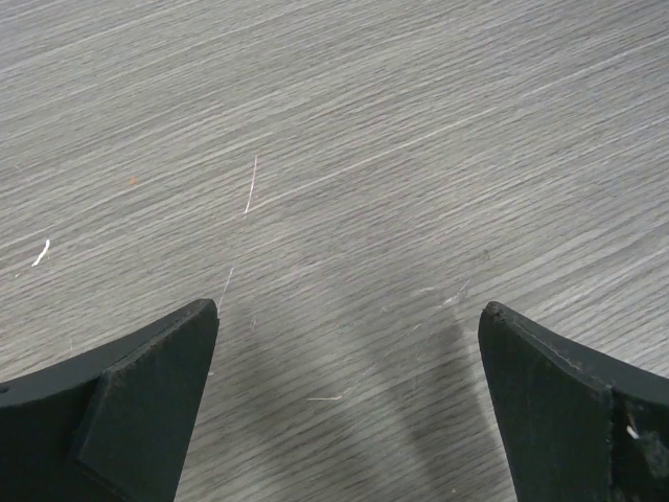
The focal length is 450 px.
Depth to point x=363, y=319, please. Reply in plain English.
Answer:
The camera is 17.6 cm from point x=363, y=319.
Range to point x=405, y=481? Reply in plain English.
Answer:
15.5 cm.
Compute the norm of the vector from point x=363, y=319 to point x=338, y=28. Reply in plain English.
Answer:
About 14.9 cm.
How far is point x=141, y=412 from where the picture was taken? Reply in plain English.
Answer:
I'd estimate 10.0 cm.
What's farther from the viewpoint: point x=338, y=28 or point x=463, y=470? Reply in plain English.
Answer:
point x=338, y=28
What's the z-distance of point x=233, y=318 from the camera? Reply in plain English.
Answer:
Roughly 17.9 cm.
